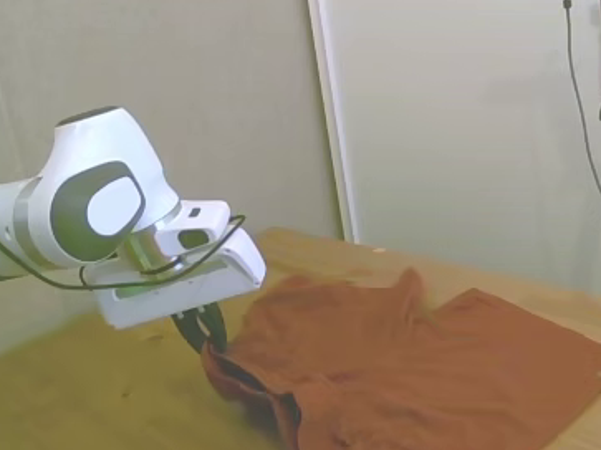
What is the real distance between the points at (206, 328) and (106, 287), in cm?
12.4
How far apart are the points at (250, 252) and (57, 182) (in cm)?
22.6
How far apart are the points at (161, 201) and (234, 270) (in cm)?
11.3
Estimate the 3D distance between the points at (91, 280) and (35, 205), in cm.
19.9
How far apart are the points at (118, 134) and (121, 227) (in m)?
0.101
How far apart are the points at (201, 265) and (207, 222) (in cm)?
5.9
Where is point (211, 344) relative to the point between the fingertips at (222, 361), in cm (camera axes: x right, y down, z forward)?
-0.9, -2.7, -2.3
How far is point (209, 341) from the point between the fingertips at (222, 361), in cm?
4.2
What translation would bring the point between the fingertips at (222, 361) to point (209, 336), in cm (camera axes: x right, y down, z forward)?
-1.0, -3.9, -2.8
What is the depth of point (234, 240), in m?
0.740
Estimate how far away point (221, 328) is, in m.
0.805
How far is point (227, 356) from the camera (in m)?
0.815
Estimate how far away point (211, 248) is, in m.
0.729
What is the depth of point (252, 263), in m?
0.749
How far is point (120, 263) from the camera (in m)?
0.767
